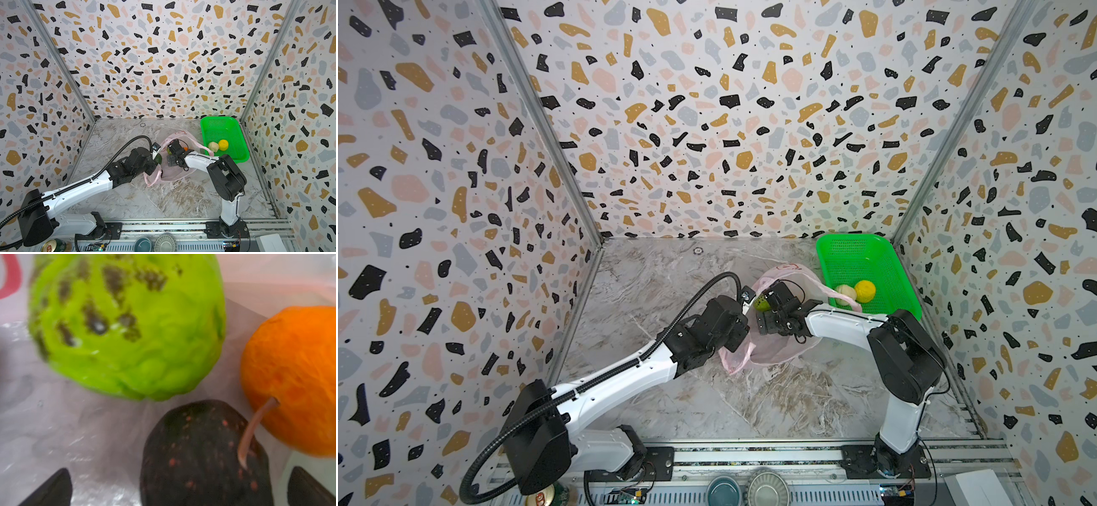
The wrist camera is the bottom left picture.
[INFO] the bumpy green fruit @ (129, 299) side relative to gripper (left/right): left
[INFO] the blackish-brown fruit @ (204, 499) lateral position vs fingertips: right: 0.008 metres
